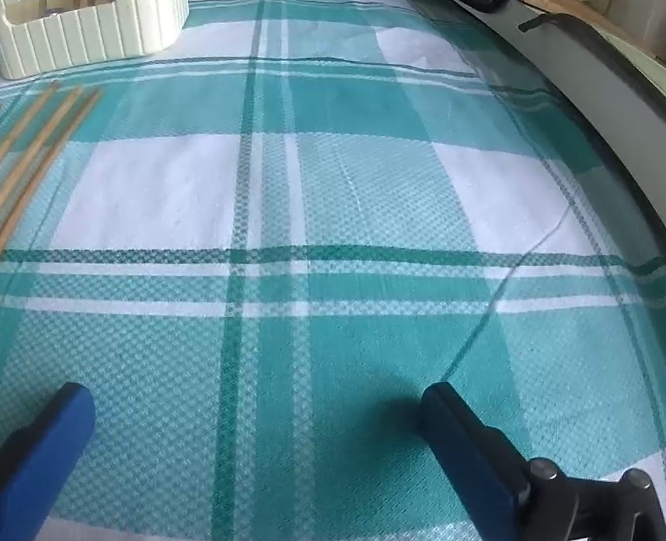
1. what is distance between pixel x=382, y=7 and pixel x=397, y=525
Report lengths in meters. Roughly is fine.
0.44m
2. what is distance between pixel x=283, y=398 and pixel x=20, y=364
Report lengths in meters. Roughly is fine.
0.09m
3. what is distance between pixel x=307, y=337 and pixel x=301, y=153
Report lengths in meters. Roughly is fine.
0.09m
4. Quick one: pixel x=301, y=153 nearer the lens than pixel x=307, y=337? Return a boolean.
false
5. Between pixel x=49, y=363 and pixel x=382, y=7, which is at greater depth?
pixel x=382, y=7
6. If I'm looking through this camera, how far away is pixel x=20, y=364? Report lengths in meters. Roughly is fine.
0.10m
7. What is the distance between the camera and pixel x=283, y=398? Report lengths in meters. Roughly is fine.
0.11m
